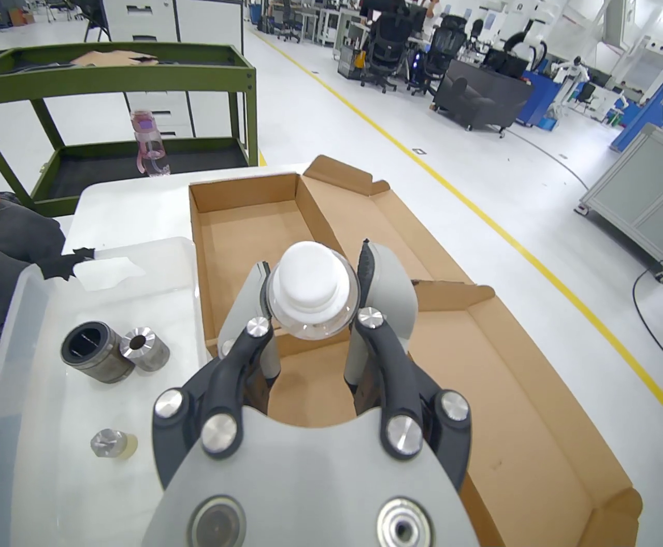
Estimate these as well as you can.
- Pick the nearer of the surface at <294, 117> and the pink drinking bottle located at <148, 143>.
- The pink drinking bottle located at <148, 143>.
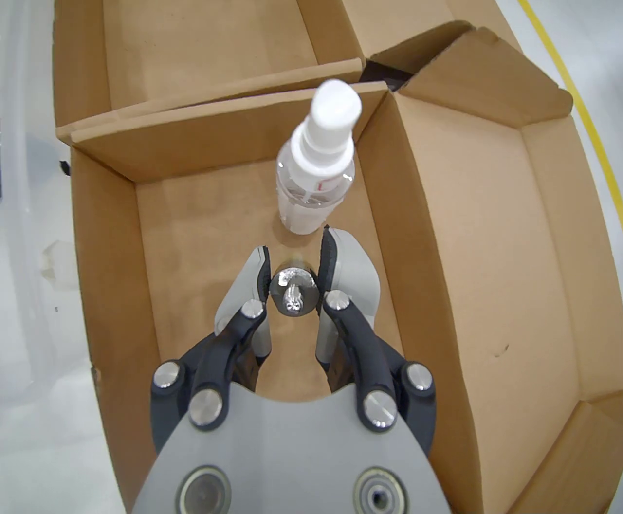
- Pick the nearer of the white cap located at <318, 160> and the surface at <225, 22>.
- The white cap located at <318, 160>.
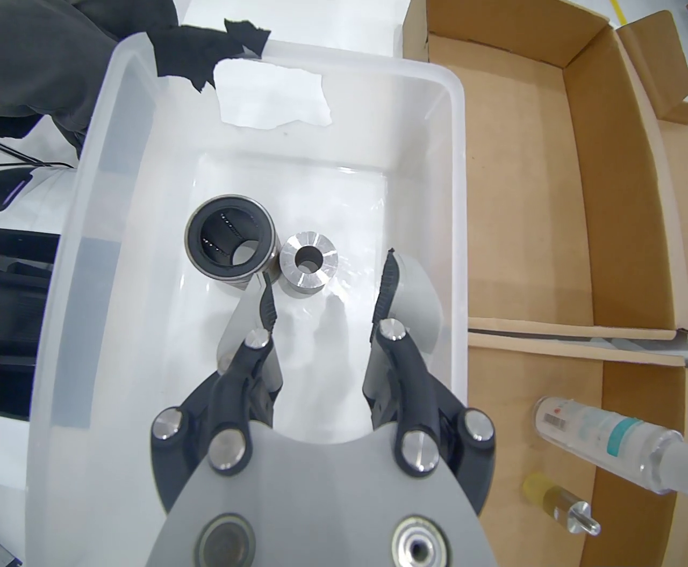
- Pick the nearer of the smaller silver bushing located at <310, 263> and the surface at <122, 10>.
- The smaller silver bushing located at <310, 263>.
